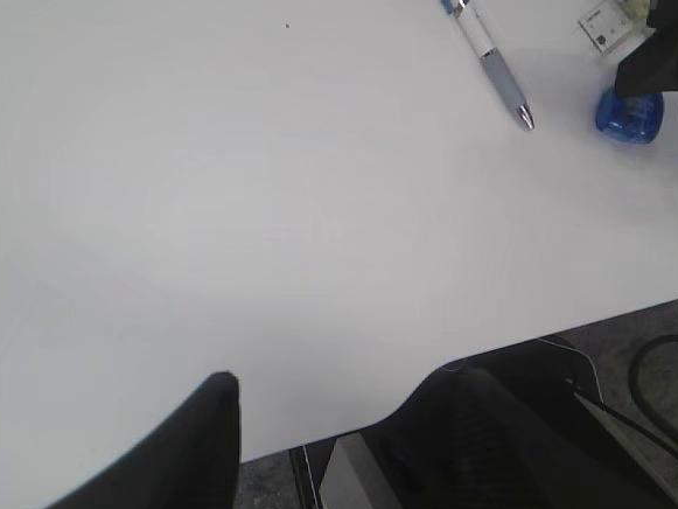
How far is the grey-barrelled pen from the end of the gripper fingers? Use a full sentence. The gap from the gripper tips to the grey-barrelled pen is around 0.309 metres.
